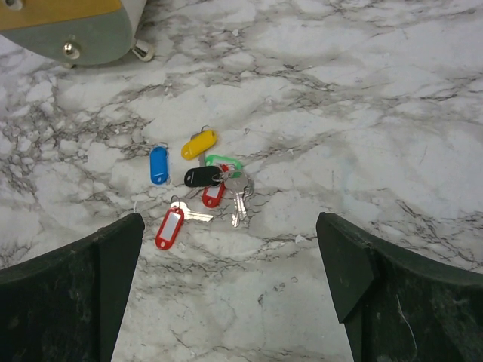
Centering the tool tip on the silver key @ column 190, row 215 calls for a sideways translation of 0.05 m left.
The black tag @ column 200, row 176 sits 0.18 m from the gripper's fingertips.
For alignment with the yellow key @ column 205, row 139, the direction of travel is left.
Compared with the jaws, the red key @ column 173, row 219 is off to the left.
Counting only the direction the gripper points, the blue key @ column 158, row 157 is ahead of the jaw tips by 0.17 m.
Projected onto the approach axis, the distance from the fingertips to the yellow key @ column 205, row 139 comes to 0.17 m.
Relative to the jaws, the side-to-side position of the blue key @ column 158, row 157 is 0.09 m left.
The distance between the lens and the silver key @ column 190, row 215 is 0.32 m.
